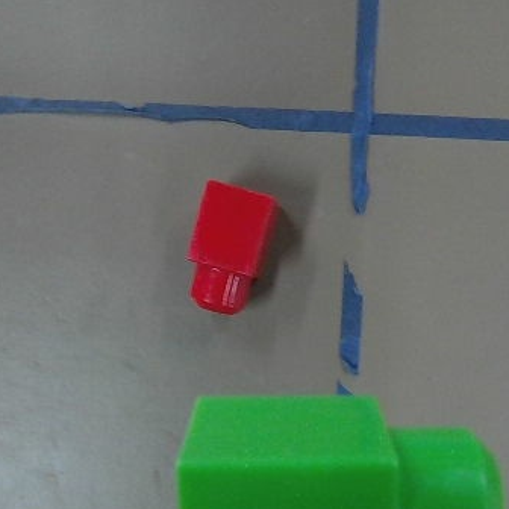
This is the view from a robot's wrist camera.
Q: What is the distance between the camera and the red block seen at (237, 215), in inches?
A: 12.2 inches
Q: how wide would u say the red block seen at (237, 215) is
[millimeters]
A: 33 millimeters
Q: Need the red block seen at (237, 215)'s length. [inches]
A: 2.2 inches
